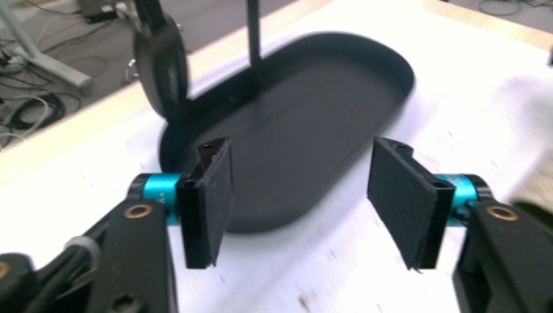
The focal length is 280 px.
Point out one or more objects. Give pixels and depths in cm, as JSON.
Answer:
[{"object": "tray", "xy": [313, 131], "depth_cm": 29.1}]

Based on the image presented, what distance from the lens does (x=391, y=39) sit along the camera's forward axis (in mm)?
421

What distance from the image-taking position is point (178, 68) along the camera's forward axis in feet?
0.737

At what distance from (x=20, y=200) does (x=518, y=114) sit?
0.506 m

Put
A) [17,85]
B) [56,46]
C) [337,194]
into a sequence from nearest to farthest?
[337,194], [17,85], [56,46]

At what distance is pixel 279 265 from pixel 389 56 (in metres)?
0.276

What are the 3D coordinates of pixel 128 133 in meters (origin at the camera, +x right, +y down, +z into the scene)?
(-0.149, -0.023, 0.284)

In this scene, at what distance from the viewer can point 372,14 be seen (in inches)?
18.55

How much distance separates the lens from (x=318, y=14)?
1.524 feet

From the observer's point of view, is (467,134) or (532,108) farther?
(532,108)

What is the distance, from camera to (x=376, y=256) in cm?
21.3

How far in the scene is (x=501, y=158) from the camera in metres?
0.278

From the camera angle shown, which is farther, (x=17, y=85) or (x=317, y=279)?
(x=17, y=85)

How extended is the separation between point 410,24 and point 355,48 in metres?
0.167

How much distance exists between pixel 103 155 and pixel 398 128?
296mm

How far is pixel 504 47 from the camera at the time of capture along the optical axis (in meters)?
0.414

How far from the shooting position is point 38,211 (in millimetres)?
228

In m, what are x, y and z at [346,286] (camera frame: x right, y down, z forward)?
(0.049, 0.091, 0.199)
